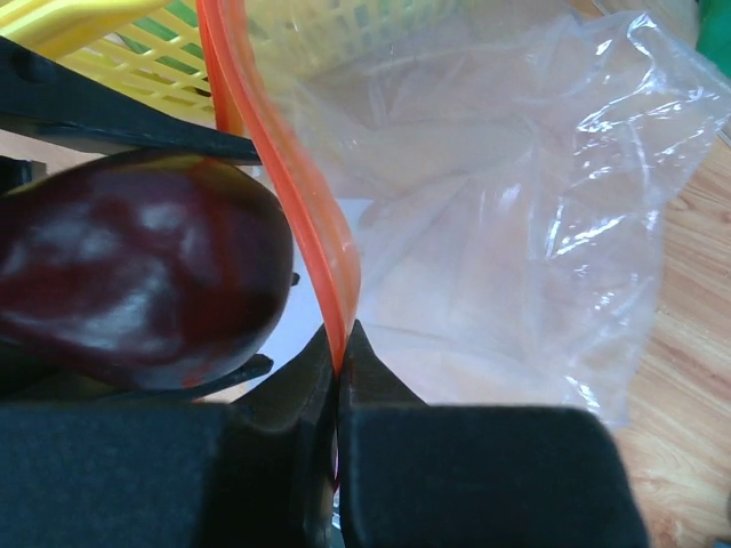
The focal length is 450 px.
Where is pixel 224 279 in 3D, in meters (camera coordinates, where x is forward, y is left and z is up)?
(0.118, 0.037, -0.002)

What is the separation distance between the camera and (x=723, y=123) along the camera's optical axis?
1.079ft

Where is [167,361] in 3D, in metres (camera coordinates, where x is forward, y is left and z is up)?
(0.119, 0.052, -0.024)

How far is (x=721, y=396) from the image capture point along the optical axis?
36.1cm

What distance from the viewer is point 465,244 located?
366 mm

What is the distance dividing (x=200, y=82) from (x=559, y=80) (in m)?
0.260

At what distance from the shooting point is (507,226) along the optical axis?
1.179ft

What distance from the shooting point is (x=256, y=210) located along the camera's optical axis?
0.126 metres

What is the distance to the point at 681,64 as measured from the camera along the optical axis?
320 millimetres

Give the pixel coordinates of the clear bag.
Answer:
[514,217]

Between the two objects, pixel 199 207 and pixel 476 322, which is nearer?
pixel 199 207

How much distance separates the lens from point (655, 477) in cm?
37.4

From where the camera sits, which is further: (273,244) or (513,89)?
(513,89)

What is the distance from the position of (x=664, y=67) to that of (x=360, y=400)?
14.67 inches

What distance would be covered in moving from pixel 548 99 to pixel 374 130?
0.136 metres

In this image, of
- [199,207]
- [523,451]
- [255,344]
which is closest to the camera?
[523,451]

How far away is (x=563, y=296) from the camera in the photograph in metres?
0.364

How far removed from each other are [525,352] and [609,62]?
0.768 ft
